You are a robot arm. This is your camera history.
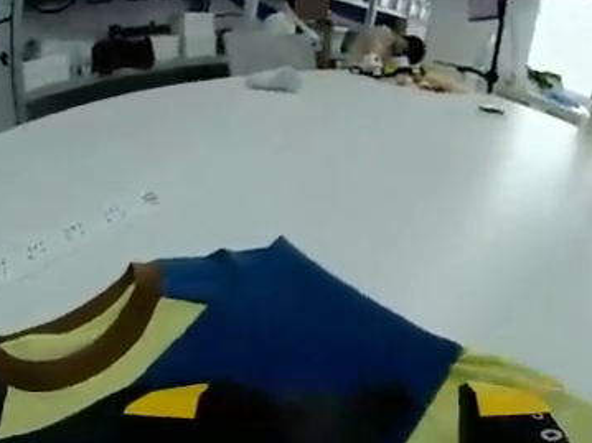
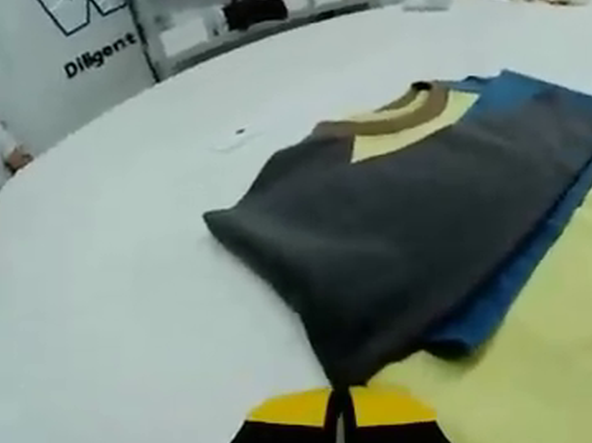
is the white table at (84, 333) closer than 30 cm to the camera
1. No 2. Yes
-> 2.
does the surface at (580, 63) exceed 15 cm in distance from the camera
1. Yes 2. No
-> 1.
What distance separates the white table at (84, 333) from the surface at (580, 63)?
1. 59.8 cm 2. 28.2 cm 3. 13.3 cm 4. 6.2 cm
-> 1.
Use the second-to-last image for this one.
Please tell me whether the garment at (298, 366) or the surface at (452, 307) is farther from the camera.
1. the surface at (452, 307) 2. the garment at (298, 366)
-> 1.
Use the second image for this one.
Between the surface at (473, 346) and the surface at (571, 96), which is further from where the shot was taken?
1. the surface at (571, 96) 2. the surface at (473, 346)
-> 1.
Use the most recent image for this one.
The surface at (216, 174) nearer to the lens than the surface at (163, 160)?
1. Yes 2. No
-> 1.
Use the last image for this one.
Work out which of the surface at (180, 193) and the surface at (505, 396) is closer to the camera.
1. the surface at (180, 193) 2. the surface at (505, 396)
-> 2.
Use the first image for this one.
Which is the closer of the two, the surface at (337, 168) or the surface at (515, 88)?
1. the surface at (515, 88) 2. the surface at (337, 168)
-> 2.
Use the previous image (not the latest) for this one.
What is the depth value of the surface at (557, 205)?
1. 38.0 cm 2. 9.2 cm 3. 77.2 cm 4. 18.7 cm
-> 1.
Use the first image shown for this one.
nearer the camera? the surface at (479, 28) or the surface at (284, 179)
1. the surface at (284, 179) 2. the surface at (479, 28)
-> 1.
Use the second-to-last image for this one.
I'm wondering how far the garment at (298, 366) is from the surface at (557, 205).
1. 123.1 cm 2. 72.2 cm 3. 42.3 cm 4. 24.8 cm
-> 3.
